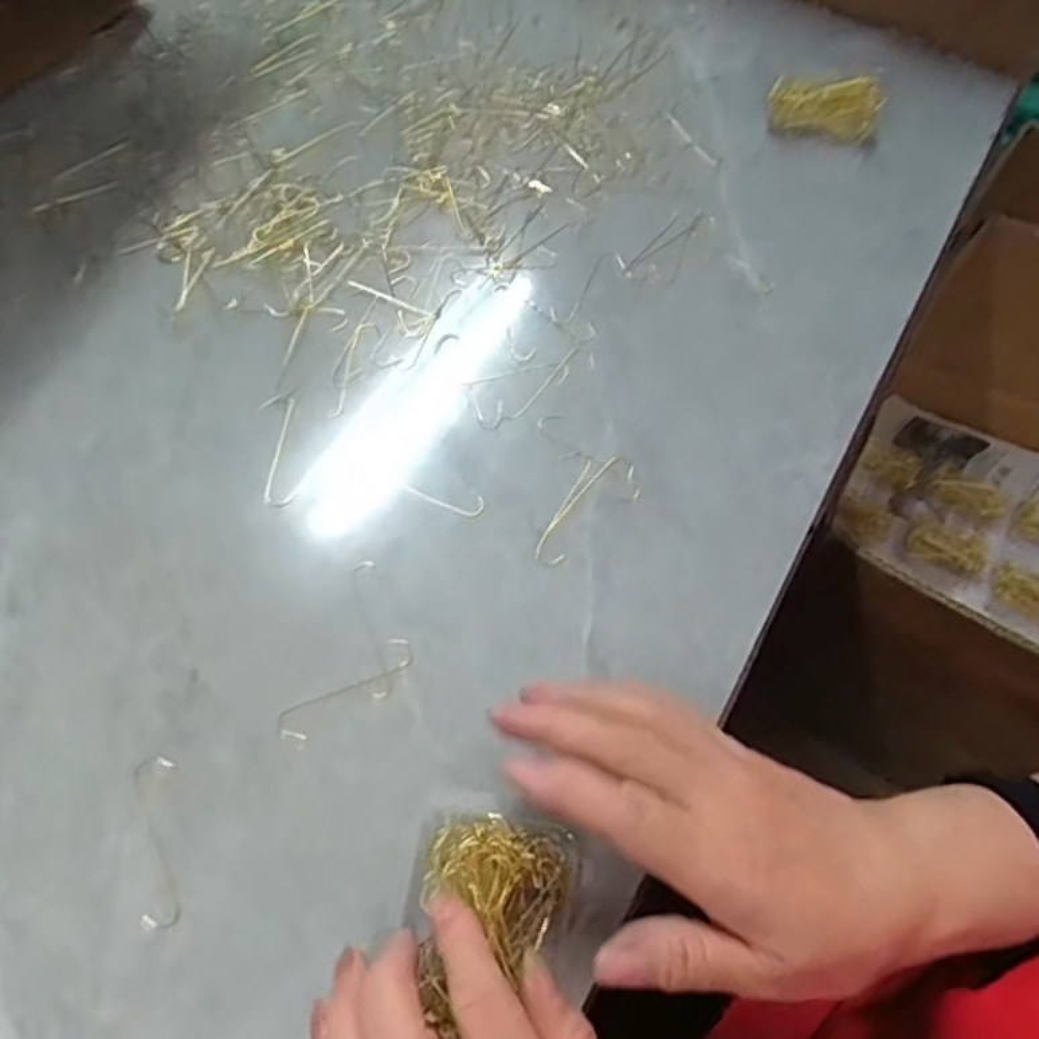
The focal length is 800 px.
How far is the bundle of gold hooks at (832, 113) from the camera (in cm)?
53.2
